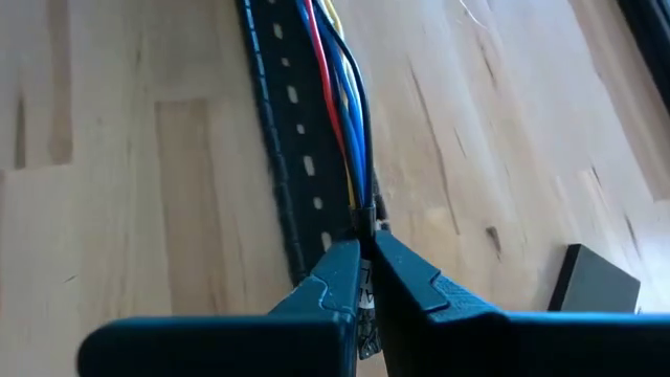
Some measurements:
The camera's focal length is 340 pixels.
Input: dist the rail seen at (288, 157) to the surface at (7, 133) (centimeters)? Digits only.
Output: 15.3
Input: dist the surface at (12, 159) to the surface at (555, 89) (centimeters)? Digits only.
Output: 37.2
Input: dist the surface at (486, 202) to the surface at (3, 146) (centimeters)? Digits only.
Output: 29.1
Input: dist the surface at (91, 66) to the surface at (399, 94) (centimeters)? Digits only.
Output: 19.7
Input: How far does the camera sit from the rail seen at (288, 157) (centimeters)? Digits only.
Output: 21.1
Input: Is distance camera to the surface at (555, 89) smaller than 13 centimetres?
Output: Nope
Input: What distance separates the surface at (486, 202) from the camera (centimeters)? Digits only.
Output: 23.4
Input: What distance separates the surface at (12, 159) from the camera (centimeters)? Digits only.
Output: 18.1
